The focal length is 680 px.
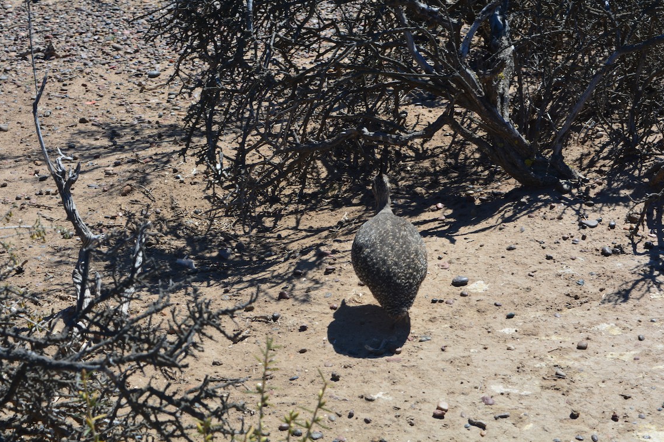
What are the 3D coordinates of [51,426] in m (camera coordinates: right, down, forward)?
(-1.48, 1.08, 3.55)

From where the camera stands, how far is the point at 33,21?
12.1 m

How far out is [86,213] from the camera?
7.59 metres

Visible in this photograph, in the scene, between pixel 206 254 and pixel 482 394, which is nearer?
pixel 482 394

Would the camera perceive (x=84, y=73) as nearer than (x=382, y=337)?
No

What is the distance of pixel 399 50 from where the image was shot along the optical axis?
809cm

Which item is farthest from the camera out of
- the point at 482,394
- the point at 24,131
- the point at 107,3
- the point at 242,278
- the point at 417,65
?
the point at 107,3

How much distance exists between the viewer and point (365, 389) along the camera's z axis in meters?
4.76

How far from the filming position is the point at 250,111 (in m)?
6.44

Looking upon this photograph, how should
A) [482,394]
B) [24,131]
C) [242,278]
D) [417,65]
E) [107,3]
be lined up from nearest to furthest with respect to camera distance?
[482,394]
[242,278]
[417,65]
[24,131]
[107,3]

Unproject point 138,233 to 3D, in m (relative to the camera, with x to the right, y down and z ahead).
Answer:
(-1.09, 0.07, 3.82)

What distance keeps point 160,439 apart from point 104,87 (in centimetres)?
812

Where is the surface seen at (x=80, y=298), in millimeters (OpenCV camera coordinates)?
(-1380, 424, 3706)

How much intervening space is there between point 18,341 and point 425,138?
15.1 ft

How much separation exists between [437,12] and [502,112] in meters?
1.29

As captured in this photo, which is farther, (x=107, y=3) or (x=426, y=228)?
(x=107, y=3)

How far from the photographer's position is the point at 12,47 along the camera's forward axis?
11.5 metres

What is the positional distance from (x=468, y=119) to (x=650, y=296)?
4.11 meters

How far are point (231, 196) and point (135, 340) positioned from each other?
14.7ft

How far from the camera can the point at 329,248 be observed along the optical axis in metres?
6.81

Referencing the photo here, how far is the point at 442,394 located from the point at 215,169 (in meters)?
3.64

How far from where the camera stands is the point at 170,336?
5786 mm

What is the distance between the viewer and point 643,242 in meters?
6.04
